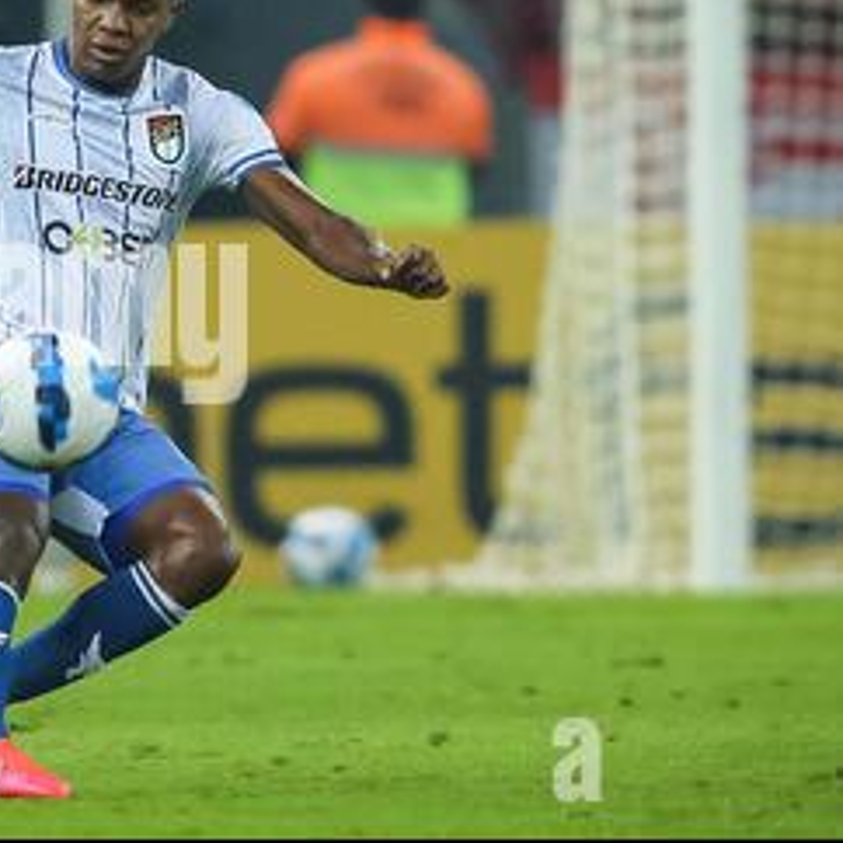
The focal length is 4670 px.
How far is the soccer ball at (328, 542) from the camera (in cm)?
1584.4
